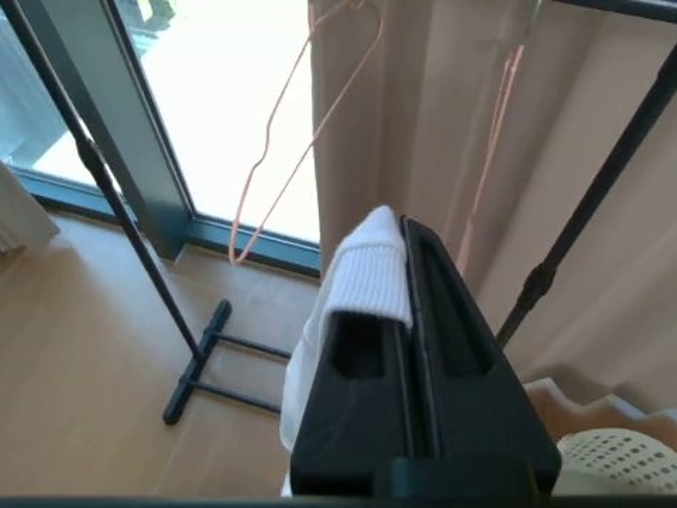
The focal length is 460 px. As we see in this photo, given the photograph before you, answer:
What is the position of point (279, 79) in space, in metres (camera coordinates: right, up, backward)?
(-0.132, 0.401, -1.049)

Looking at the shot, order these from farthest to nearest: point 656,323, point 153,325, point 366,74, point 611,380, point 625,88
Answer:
point 153,325 → point 611,380 → point 656,323 → point 366,74 → point 625,88

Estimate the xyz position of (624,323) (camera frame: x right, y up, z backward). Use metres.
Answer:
(0.643, -0.157, -0.979)

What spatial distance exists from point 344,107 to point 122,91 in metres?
0.706

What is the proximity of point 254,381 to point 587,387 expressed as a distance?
951 millimetres

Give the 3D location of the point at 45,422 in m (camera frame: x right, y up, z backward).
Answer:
(-0.802, -0.464, -1.275)

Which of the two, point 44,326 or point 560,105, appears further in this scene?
point 44,326

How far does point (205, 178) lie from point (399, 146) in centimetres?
88.0

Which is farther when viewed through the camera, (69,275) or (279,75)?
(69,275)

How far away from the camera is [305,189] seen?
1337mm

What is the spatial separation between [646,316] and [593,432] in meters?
0.283

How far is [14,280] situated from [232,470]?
978 millimetres

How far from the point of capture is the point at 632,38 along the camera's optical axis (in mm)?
509

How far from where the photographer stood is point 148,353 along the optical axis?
1.395 metres

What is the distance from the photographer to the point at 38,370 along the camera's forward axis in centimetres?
136.0

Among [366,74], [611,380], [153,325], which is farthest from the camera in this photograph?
[153,325]

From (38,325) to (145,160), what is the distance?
637 mm

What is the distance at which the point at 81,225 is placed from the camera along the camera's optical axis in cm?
166.7

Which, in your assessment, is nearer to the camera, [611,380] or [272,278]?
[611,380]

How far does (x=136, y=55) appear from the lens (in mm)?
1150

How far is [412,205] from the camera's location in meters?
0.880

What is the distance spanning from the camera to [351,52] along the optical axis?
66.7 cm

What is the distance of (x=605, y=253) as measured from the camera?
0.829m
